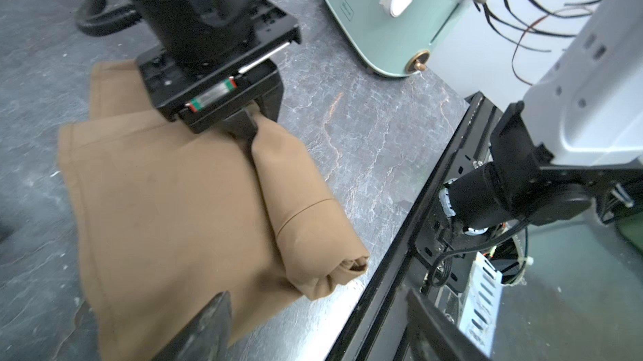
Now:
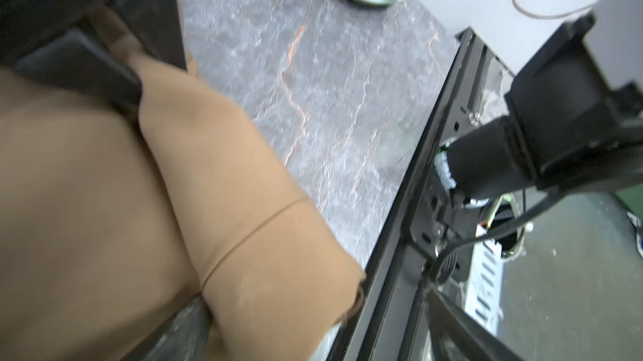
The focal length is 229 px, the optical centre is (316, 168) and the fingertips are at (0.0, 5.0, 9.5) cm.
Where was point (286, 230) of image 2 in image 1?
[322, 211]
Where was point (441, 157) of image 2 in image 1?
[444, 192]
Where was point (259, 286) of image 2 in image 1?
[306, 236]
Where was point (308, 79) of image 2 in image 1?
[342, 129]
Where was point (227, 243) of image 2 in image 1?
[292, 213]
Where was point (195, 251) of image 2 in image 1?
[274, 216]
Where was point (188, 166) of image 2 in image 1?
[273, 173]
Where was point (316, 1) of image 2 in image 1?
[351, 75]
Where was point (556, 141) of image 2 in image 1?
[514, 179]
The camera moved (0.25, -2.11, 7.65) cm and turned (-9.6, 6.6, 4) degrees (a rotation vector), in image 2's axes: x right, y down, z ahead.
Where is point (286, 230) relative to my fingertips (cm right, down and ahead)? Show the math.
Same point in image 1: (322, 211)
Lens distortion: small
With the camera's turn undone = (322, 211) rotated by (9.6, -6.6, -4) degrees = (297, 173)
Disparity in y = 173 − 230 = -57 px
Pixels from centre = 173 − 168 = 5 px
Depth = (focal length × move down − pixels from centre × move ahead) ÷ disparity = (229 × (-2.11) − 5 × 7.65) ÷ (-57) = (-483.19 − 38.25) ÷ (-57) = -521.44 ÷ (-57) = 9.1 cm
Right of the camera ≈ -1.2 cm
Down from the camera ≈ 2.3 cm
From the fingertips = (right, down, depth) − fingertips = (-1.2, 2.3, 9.1) − (0.0, 5.0, 9.5) = (-1.2, -2.7, -0.4) cm
Between the fingers? no
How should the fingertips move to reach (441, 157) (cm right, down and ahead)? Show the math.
Same point in image 1: (444, 192)
Lens distortion: small
With the camera's turn undone = (444, 192) rotated by (9.6, -6.6, -4) degrees = (411, 146)
Disparity in x = 411 − 441 = -30 px
Pixels from centre = 411 − 316 = 95 px
Depth = (focal length × move right − pixels from centre × move ahead) ÷ disparity = (229 × 0.25 − 95 × 7.65) ÷ (-30) = (57.25 − 726.75) ÷ (-30) = -669.5 ÷ (-30) = 22.3 cm
Right of the camera = (x − centre x) × depth ÷ focal length = (441 − 316) × 22.3 ÷ 229 = 12.2 cm
Down from the camera = (y − centre y) × depth ÷ focal length = (157 − 168) × 22.3 ÷ 229 = -1.1 cm
From the fingertips = (right, down, depth) − fingertips = (12.2, -1.1, 22.3) − (0.0, 5.0, 9.5) = (12.2, -6.1, 12.8) cm
Between the fingers? no
